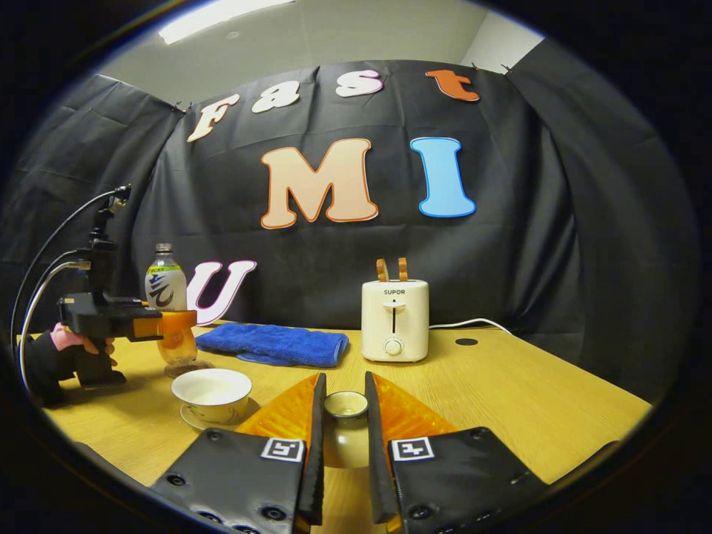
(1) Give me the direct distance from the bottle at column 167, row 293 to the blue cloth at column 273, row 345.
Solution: The distance is about 24.8 centimeters.
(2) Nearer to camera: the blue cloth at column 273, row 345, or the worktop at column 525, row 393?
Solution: The worktop, it seems.
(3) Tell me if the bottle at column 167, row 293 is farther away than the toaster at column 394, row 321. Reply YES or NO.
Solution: NO.
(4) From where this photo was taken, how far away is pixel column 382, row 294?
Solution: Looks like 42.3 centimeters.
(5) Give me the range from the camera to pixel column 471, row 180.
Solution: 61.2 centimeters from the camera.
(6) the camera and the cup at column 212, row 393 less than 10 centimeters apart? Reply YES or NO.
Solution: NO.
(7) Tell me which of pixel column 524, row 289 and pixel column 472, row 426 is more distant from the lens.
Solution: The more distant is pixel column 524, row 289.
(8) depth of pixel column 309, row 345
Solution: That's 44.7 centimeters.
